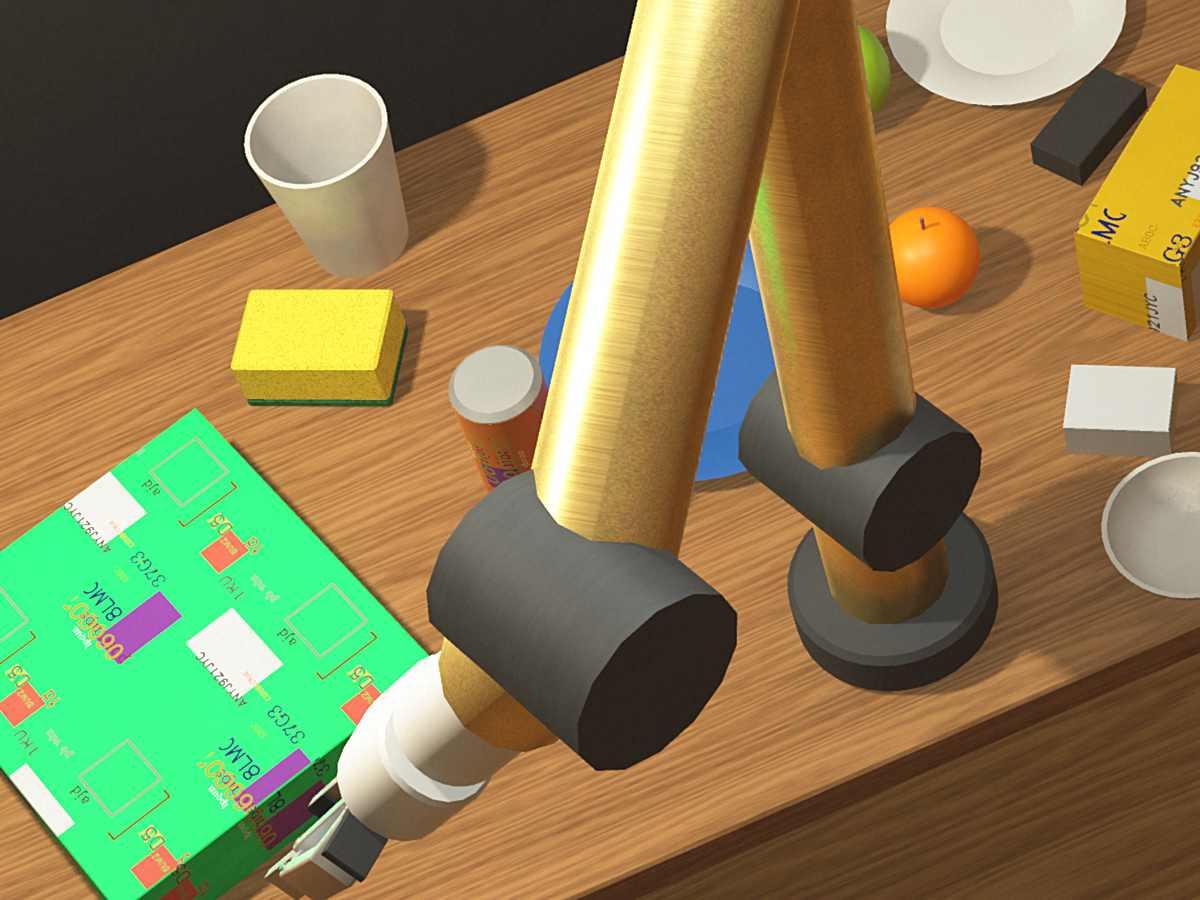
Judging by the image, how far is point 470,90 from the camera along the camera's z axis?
234.2cm

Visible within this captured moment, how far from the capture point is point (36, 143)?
2.237m

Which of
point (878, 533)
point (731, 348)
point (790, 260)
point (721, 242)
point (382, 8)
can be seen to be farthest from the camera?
point (382, 8)

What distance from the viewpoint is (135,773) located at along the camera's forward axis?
1901mm

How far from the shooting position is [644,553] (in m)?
1.371

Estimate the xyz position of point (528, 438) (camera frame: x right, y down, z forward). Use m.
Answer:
(-0.040, -0.006, 1.907)

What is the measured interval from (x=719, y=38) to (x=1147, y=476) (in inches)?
23.21

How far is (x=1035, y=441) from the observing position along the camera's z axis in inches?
77.44

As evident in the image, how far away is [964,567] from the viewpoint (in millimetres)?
1887

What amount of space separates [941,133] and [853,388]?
444mm

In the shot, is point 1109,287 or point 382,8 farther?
point 382,8

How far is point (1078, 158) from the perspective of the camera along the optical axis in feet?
6.728

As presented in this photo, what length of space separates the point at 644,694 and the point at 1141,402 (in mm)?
643

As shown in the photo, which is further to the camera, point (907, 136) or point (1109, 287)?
point (907, 136)

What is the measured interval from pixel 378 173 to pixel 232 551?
254 mm

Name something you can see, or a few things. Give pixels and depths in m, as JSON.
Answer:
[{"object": "block", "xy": [1121, 410], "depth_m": 1.935}, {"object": "box", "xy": [1150, 219], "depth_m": 1.949}]

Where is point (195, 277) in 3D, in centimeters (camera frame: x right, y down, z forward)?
(-25.4, -10.8, 216.4)

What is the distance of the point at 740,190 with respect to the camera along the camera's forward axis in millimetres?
1414
